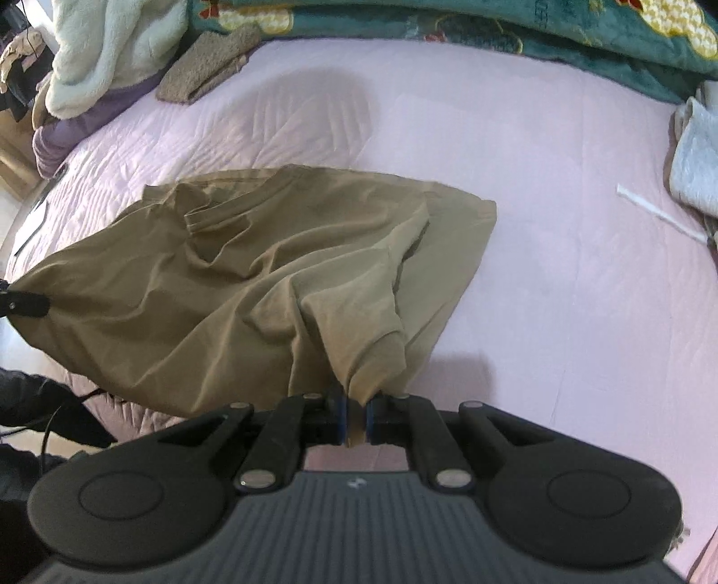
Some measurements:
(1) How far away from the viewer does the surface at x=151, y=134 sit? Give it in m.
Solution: 0.485 m
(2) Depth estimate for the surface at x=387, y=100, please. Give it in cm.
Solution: 40.2 cm
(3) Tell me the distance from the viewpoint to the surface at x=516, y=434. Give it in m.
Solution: 0.072 m
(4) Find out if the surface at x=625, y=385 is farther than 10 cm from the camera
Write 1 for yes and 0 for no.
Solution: 1
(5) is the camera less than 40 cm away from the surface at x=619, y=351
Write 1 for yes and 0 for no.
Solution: 1
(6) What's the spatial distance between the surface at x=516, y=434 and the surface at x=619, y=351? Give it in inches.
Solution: 10.4 in
